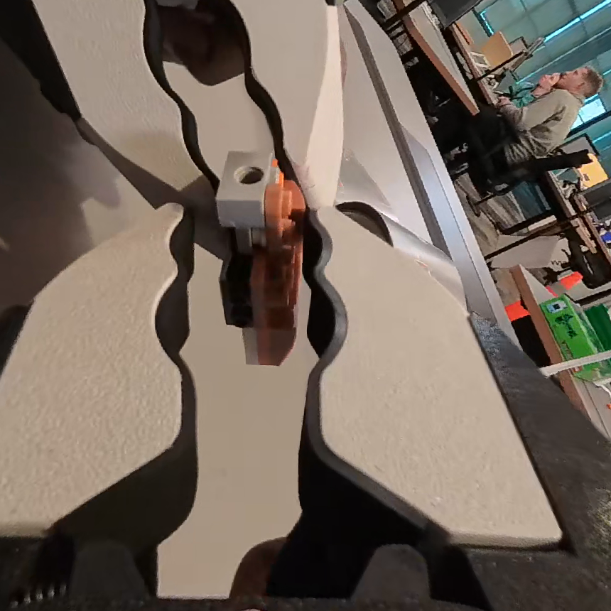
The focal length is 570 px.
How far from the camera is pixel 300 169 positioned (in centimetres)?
14.1

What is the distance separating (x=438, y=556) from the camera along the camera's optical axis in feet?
0.22

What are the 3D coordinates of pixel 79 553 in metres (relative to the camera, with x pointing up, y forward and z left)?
(-0.025, 0.061, 0.024)

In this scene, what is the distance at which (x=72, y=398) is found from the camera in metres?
0.08

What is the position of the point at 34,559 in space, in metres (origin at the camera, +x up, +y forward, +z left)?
(-0.026, 0.061, 0.029)

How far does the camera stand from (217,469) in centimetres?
20.9

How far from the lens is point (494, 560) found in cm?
6.7

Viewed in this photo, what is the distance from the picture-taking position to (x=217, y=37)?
0.17 meters

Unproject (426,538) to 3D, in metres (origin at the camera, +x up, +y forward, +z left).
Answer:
(-0.025, 0.068, -0.013)

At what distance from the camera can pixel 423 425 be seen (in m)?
0.08

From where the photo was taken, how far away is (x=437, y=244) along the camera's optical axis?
597 mm

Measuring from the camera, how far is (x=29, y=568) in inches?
2.38
